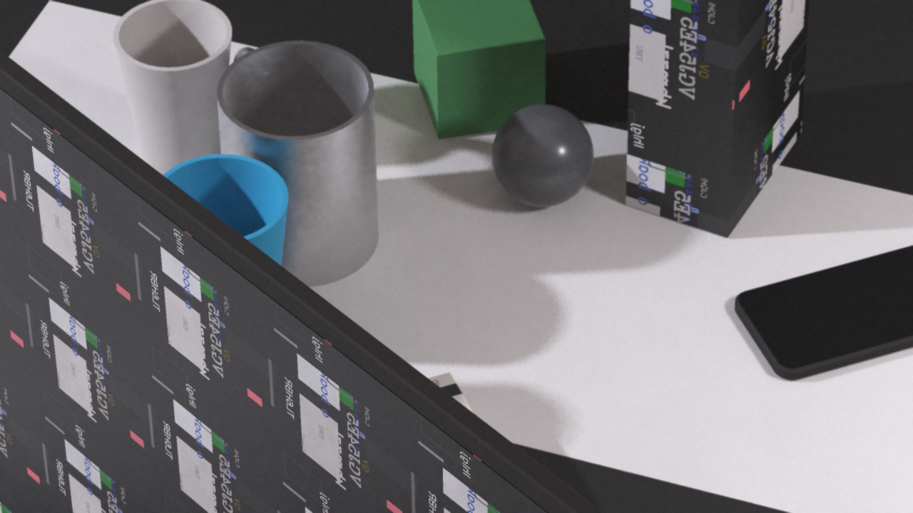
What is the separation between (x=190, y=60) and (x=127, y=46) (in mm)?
43

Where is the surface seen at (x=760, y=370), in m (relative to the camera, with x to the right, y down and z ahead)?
(0.161, 0.061, 2.021)

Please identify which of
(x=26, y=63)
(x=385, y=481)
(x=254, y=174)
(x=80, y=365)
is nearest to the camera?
(x=385, y=481)

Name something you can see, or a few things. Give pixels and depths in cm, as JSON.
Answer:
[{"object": "mug", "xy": [317, 162], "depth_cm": 201.6}, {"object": "cup", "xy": [174, 77], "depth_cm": 208.4}]

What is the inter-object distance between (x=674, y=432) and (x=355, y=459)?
0.64m

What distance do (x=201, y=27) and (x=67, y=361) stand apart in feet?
2.09

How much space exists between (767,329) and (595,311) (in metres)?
0.09

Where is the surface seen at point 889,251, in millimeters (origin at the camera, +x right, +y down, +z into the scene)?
(235, -3, 2078)

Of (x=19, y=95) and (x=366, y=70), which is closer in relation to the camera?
(x=19, y=95)

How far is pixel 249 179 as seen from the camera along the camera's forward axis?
79.55 inches

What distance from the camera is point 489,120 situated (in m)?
2.16

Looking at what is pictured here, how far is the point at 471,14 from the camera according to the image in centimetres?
215.0

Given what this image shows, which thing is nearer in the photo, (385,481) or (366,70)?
(385,481)

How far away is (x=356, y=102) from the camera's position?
207.1 cm

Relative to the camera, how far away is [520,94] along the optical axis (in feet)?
7.07

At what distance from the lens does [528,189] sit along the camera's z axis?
2091mm

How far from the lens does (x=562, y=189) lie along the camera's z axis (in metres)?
2.09

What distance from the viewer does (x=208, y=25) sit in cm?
212.8
